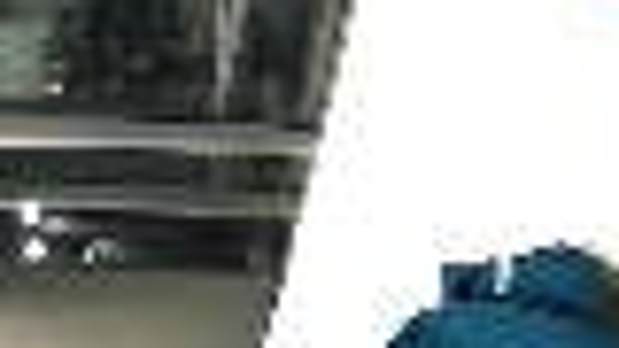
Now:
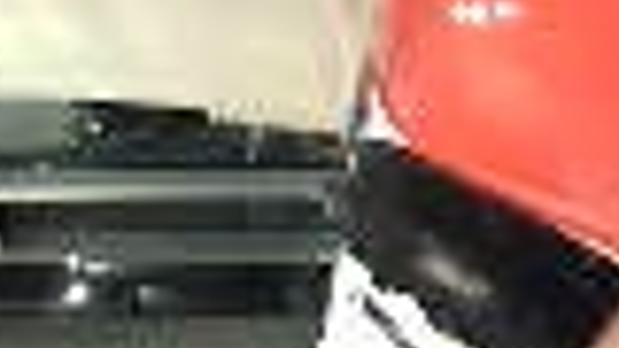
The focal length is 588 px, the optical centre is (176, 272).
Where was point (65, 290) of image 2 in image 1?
[25, 239]
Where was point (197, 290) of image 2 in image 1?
[156, 243]
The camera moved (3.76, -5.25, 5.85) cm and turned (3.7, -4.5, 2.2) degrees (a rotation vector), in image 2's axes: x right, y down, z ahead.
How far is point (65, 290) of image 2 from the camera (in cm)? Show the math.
Match in image 1: (25, 239)
Lens distortion: small
With the camera's turn undone = (25, 239) rotated by (-3.7, 4.5, -2.2) degrees = (73, 282)
Disparity in x = 73 - 65 = 8 px, too small to triangulate
Estimated depth ~ 438.9 cm
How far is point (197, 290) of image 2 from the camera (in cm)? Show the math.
Match in image 1: (156, 243)
Lens distortion: small
With the camera's turn undone = (156, 243) rotated by (-3.7, 4.5, -2.2) degrees = (202, 281)
Disparity in y = 281 - 290 = -9 px, too small to triangulate
Estimated depth ~ 446.5 cm
